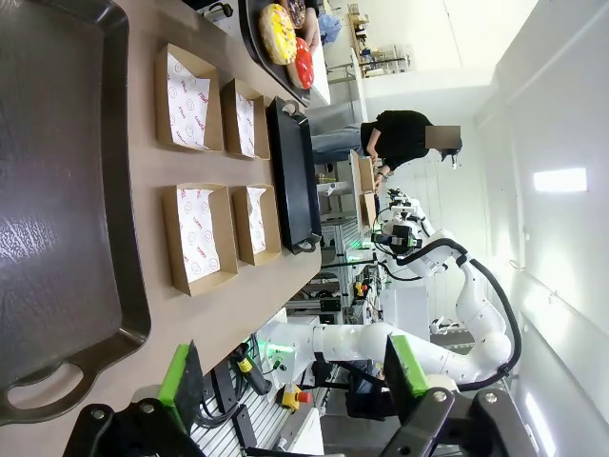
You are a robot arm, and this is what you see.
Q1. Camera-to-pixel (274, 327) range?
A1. That's 1015mm.

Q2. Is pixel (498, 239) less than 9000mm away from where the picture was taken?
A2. yes

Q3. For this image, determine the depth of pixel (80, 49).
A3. I'd estimate 276mm.

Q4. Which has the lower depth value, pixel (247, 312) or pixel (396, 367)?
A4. Pixel (396, 367), I think.

